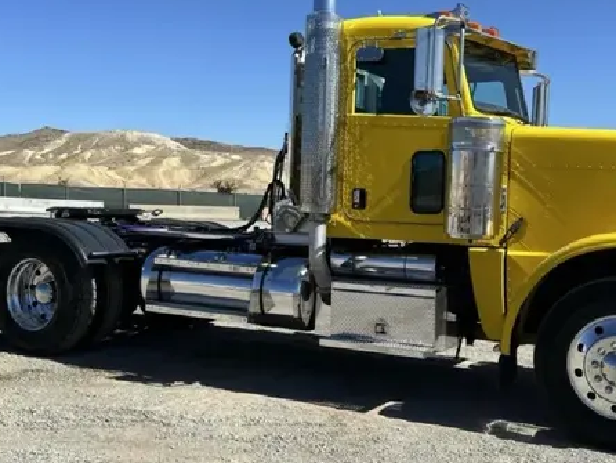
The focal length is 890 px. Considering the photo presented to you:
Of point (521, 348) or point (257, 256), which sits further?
point (521, 348)

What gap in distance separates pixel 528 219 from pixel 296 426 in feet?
6.55

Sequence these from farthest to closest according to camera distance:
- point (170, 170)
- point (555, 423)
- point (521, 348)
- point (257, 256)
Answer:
point (170, 170) > point (521, 348) > point (257, 256) > point (555, 423)

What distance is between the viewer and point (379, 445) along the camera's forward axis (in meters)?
5.26

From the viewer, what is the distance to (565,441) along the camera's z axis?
5.43 m

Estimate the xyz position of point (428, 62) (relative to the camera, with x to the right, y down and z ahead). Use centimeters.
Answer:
(73, -102, 533)

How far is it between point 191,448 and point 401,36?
3.12m

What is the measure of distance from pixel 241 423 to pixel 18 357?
2694mm

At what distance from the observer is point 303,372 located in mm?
7262

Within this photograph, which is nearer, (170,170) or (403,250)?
(403,250)

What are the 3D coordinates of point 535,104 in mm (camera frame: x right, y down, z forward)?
(1772, -991, 6834)

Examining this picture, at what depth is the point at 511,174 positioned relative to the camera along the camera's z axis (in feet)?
18.9

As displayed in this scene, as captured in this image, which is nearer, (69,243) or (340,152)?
(340,152)

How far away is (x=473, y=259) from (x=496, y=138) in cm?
80

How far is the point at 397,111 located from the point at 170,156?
75386 millimetres

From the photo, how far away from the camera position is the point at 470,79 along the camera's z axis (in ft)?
19.9

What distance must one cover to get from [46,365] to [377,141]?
324 cm

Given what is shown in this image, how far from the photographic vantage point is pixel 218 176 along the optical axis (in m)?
72.6

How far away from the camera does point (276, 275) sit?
6.75 m

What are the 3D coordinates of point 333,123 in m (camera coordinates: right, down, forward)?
(0.18, -0.76, 6.25)

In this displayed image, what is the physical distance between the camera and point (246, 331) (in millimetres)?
9275

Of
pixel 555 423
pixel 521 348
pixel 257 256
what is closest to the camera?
pixel 555 423

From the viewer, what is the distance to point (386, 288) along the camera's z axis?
6.14m
